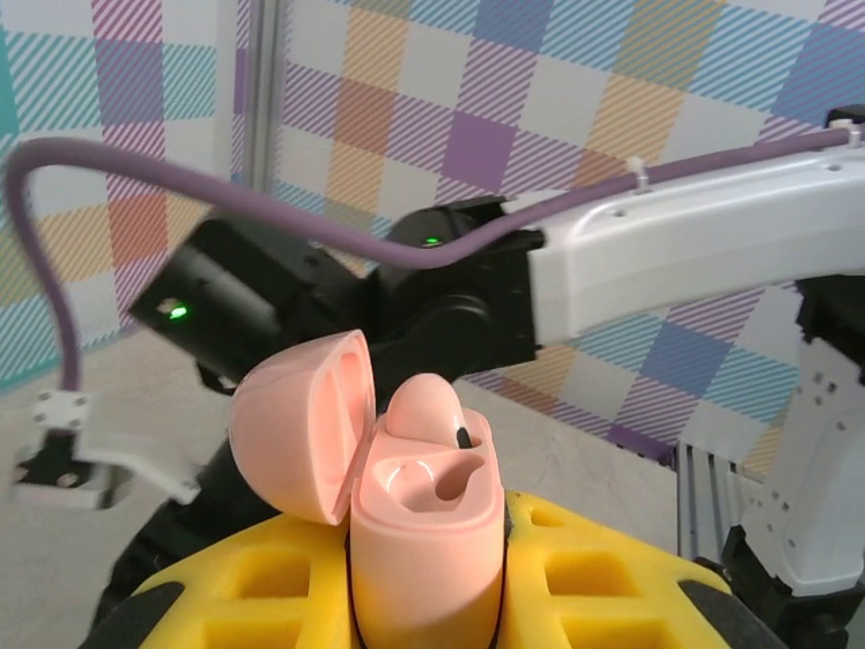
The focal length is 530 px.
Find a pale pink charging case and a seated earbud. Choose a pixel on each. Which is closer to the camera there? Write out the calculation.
Pale pink charging case: pixel (314, 452), depth: about 6.6 cm
Seated earbud: pixel (425, 411), depth: about 8.7 cm
Comparison: 6.6 < 8.7
Answer: pale pink charging case
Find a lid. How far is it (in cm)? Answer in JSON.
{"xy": [304, 406], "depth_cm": 6.5}
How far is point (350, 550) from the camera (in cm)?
6.8
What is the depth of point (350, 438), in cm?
8.1
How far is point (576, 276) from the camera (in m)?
0.22
